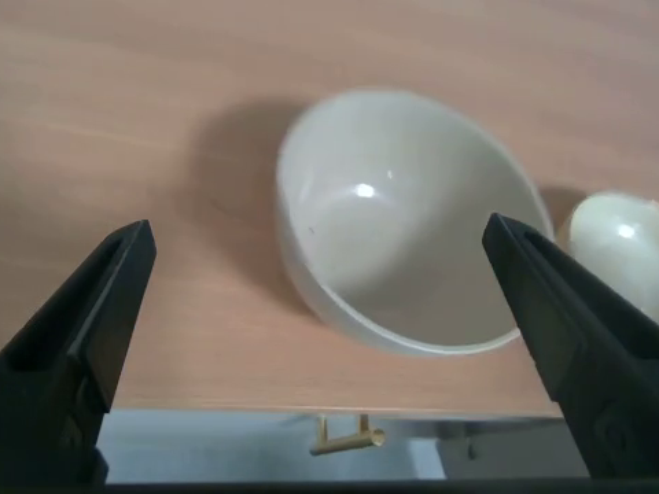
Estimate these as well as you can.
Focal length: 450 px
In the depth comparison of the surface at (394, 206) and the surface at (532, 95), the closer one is the surface at (394, 206).
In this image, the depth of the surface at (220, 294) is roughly 22.3 cm.
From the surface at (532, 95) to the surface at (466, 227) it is 21.1 cm.
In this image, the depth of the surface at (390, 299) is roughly 25.1 cm.
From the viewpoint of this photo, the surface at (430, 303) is 24.3 cm away.
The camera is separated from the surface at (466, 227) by 25.3 cm.
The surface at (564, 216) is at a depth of 34.1 cm.
